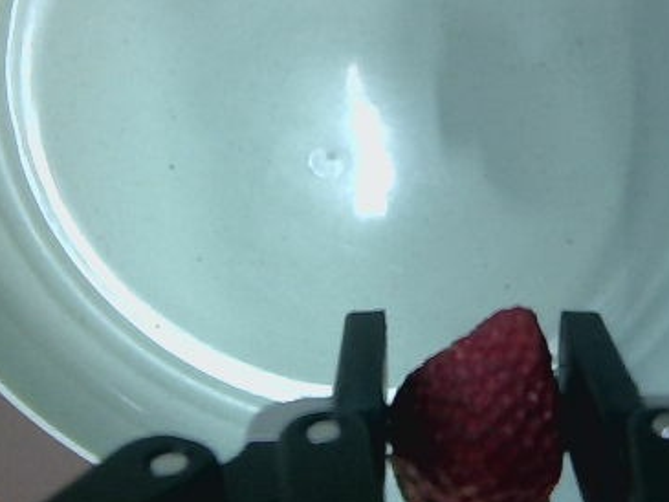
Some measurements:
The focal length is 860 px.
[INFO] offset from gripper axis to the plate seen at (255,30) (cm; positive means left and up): +4.6, +5.9
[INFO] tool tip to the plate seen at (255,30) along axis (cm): 3.3
